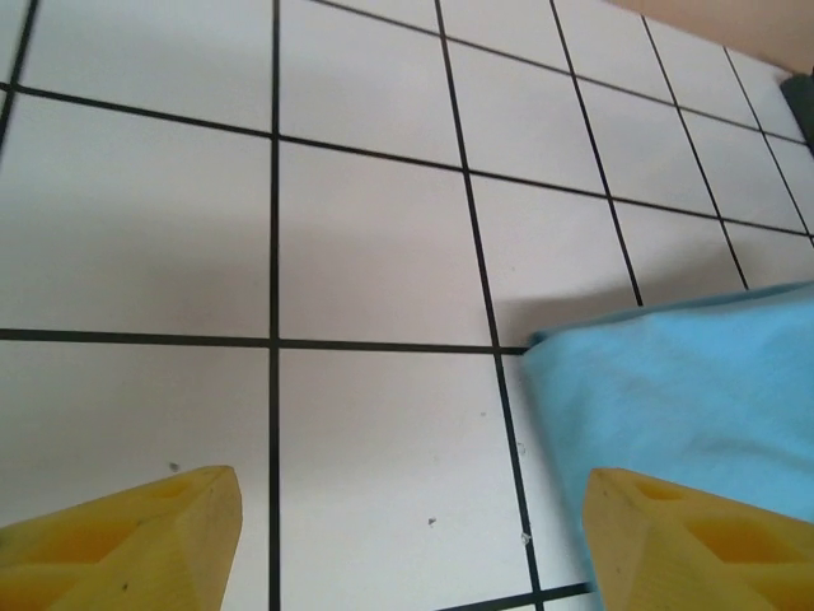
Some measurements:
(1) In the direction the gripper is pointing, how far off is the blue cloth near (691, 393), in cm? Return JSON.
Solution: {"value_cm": 12.0}
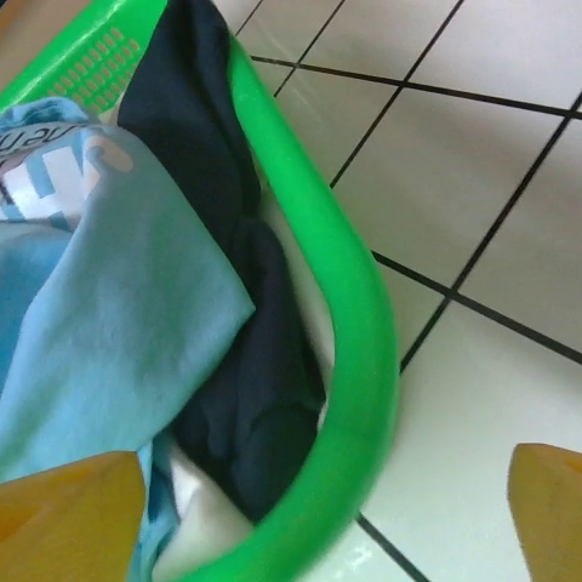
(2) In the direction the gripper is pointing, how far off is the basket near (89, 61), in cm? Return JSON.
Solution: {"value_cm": 30.0}
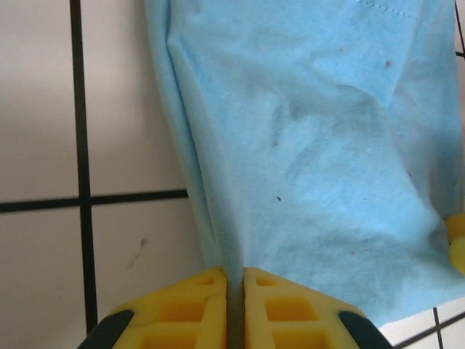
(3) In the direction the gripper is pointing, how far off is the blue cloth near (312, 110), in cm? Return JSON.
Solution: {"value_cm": 7.5}
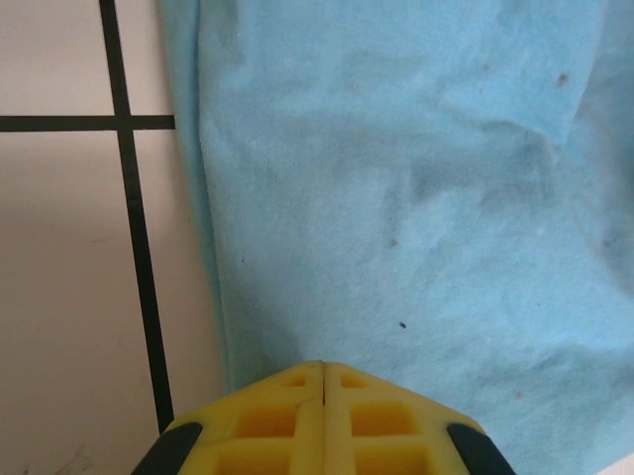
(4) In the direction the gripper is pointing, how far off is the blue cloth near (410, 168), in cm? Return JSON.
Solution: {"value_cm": 4.9}
